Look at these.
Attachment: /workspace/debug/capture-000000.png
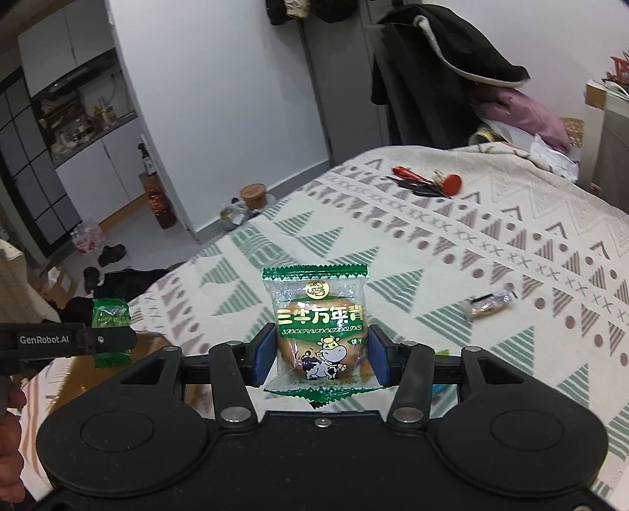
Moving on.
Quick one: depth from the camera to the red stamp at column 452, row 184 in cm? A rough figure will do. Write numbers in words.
forty-eight centimetres

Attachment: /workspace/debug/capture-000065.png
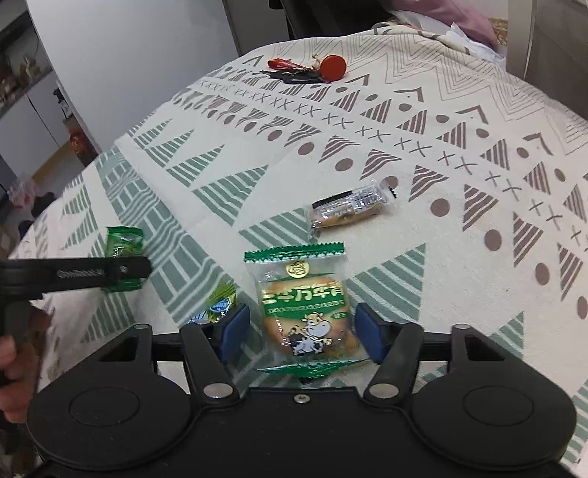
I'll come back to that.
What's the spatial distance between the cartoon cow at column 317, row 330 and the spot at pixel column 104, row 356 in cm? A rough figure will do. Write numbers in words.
nine centimetres

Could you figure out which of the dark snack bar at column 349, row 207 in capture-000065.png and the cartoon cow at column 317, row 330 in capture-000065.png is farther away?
the dark snack bar

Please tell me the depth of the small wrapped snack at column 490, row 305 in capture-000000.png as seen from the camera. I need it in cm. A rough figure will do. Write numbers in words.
twenty-eight centimetres

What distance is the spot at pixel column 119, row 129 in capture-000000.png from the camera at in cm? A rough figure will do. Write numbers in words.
one hundred eighty centimetres

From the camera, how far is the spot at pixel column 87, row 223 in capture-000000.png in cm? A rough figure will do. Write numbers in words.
one hundred seventy-six centimetres

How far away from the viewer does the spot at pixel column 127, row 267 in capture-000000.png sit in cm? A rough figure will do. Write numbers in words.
one hundred forty-six centimetres

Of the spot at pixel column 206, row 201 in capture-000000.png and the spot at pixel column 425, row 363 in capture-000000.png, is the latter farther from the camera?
no

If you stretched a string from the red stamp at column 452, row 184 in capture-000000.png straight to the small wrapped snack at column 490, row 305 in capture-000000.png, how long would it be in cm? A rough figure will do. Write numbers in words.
twenty-eight centimetres

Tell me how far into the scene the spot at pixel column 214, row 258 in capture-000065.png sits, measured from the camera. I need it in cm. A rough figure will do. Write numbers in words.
twenty-one centimetres

